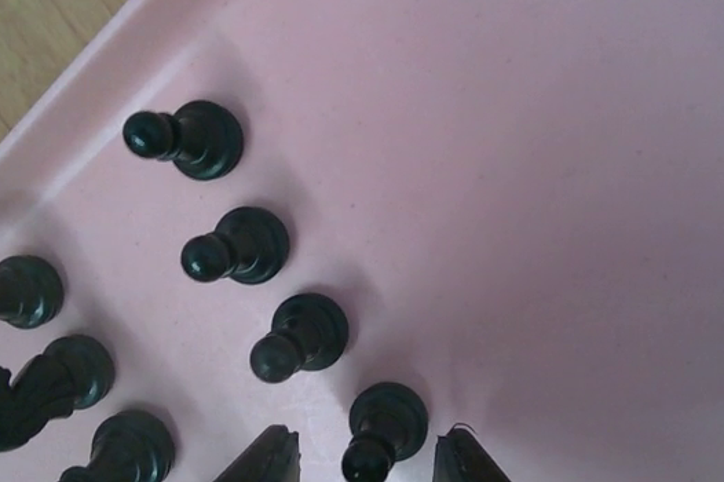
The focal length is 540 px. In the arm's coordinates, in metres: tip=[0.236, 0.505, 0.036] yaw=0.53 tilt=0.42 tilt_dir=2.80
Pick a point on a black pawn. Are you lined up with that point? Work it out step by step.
Black pawn: pixel (387, 415)
Going straight down, the gripper lands at: (371, 457)
Gap right in the picture ≈ 0.001 m
Gap up in the picture ≈ 0.005 m
Picture right, in the arm's axes = (cos(yaw), sin(yaw)) = (cos(0.53), sin(0.53)) = (0.863, 0.506)
Picture up, in the arm's axes = (-sin(yaw), cos(yaw)) = (-0.506, 0.863)
Move = gap right * picture right + gap up * picture up = 0.001 * (0.863, 0.506) + 0.005 * (-0.506, 0.863) = (-0.002, 0.005) m
New position = tip + move = (0.236, 0.505) + (-0.002, 0.005) = (0.234, 0.510) m
Distance to move = sqrt((-0.002)^2 + 0.005^2) = 0.005 m
Lined up (within 0.02 m)? 0.005 < 0.02, so yes
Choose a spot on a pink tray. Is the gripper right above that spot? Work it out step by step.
Pink tray: pixel (525, 146)
Going straight down, the gripper lands at: (371, 457)
Gap right in the picture ≈ 0.024 m
Gap up in the picture ≈ 0.054 m
Picture right, in the arm's axes = (cos(yaw), sin(yaw)) = (cos(0.53), sin(0.53)) = (0.863, 0.506)
Picture up, in the arm's axes = (-sin(yaw), cos(yaw)) = (-0.506, 0.863)
Move = gap right * picture right + gap up * picture up = 0.024 * (0.863, 0.506) + 0.054 * (-0.506, 0.863) = (-0.007, 0.059) m
New position = tip + move = (0.236, 0.505) + (-0.007, 0.059) = (0.229, 0.564) m
Distance to move = sqrt((-0.007)^2 + 0.059^2) = 0.059 m
Lined up (within 0.02 m)? 0.059 >= 0.02, so no
